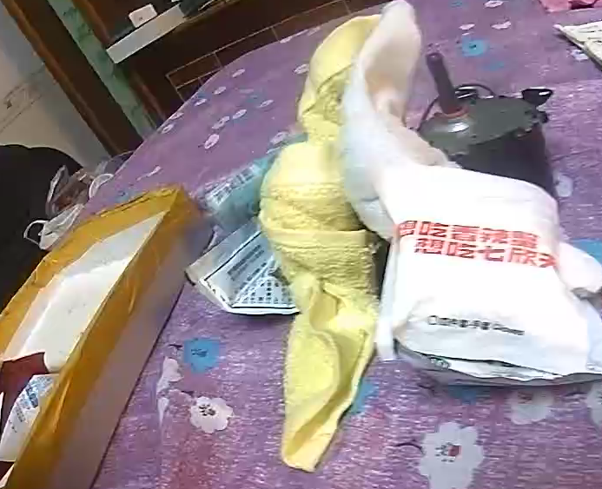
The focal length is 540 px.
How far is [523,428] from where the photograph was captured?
15.5 centimetres

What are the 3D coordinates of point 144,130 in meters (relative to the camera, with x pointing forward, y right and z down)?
(1.802, -0.544, -0.416)

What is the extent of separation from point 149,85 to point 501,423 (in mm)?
1566

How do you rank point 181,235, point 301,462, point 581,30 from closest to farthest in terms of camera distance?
1. point 301,462
2. point 181,235
3. point 581,30

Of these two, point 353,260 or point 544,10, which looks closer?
point 353,260

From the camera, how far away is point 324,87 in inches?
8.87

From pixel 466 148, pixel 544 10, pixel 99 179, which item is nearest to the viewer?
pixel 466 148

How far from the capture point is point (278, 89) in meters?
0.60

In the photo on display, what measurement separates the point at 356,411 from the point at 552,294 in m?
0.08

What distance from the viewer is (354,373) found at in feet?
0.66

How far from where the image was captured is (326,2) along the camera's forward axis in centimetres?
120.2

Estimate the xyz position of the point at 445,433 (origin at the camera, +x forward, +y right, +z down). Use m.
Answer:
(0.168, 0.049, 0.063)

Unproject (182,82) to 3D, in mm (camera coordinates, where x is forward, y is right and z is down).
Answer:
(1485, -342, -481)

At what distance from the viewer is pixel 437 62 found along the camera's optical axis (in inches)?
8.56

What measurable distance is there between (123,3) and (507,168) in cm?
158.3

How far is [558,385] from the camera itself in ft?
0.53

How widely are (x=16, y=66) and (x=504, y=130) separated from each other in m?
1.92

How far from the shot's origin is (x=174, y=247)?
332 millimetres

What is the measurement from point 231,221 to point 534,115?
0.17 metres

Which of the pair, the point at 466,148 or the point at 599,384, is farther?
the point at 466,148

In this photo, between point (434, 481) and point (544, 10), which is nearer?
point (434, 481)

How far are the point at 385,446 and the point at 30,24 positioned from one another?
1776 millimetres

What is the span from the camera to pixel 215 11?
1.30 m
